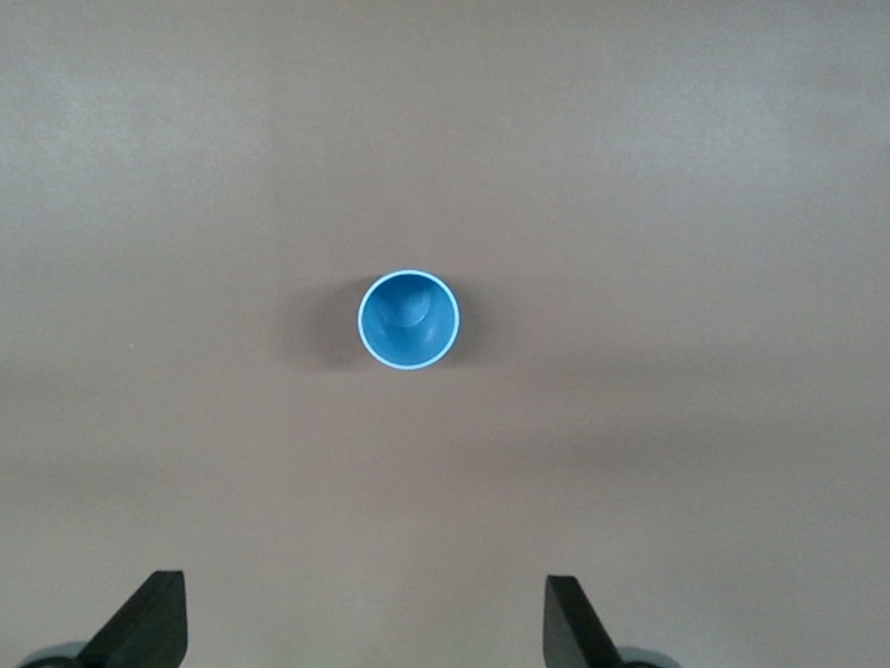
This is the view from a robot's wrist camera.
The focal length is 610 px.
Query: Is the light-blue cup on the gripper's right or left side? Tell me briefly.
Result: Compared with the jaws, the light-blue cup is off to the right.
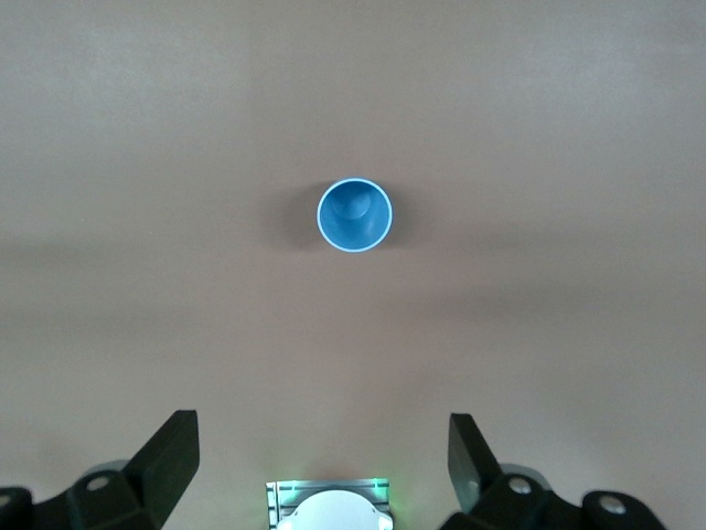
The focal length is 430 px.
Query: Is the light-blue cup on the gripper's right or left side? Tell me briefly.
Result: Compared with the jaws, the light-blue cup is off to the right.
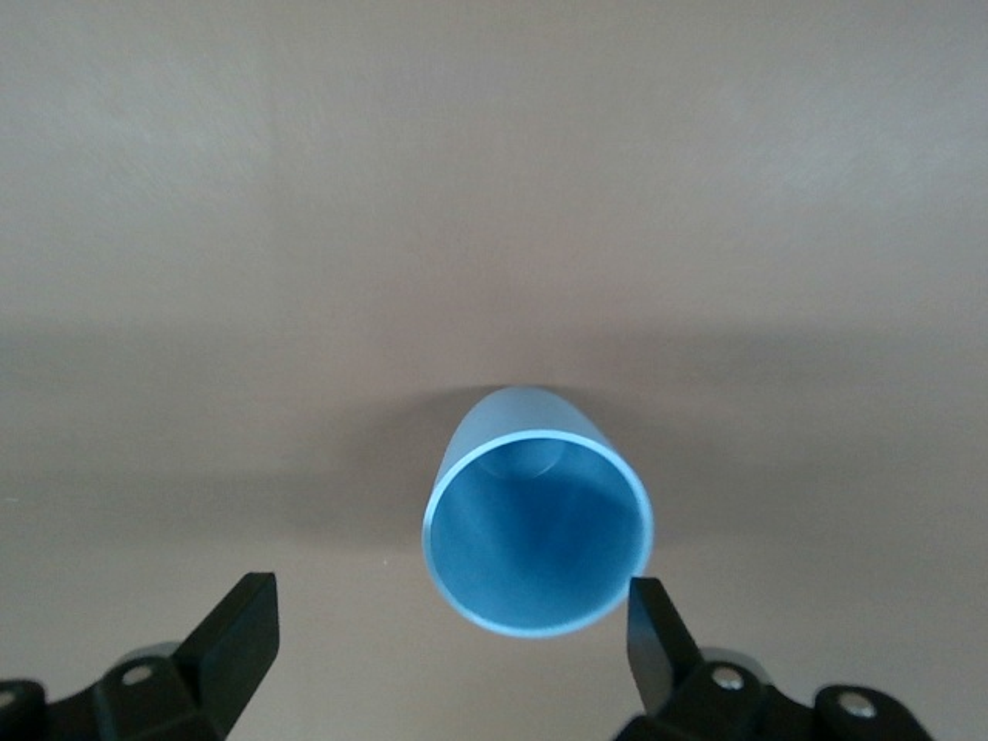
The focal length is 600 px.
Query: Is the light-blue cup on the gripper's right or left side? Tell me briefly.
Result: Compared with the jaws, the light-blue cup is off to the right.
